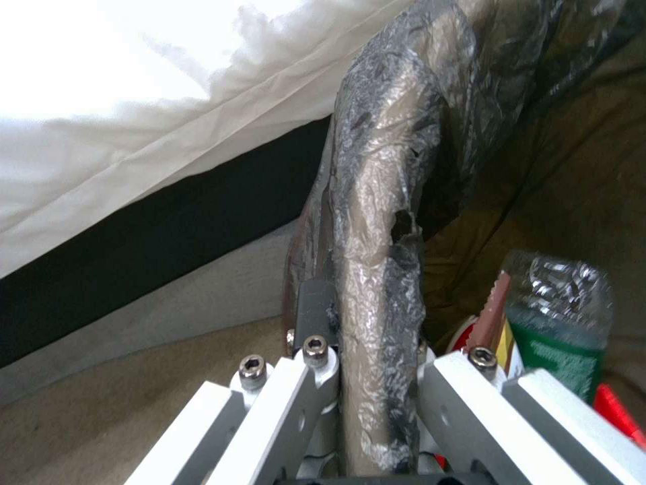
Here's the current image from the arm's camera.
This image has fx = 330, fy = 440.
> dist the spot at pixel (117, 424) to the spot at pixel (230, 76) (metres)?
I get 0.551 metres.
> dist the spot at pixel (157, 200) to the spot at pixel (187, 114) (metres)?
I get 0.139 metres.
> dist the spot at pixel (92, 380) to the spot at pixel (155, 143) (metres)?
I get 0.506 metres.
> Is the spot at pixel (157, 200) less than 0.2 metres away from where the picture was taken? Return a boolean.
False
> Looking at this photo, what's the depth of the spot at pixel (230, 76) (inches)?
Roughly 13.8 inches.
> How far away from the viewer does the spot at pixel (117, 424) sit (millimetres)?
Around 614 millimetres.
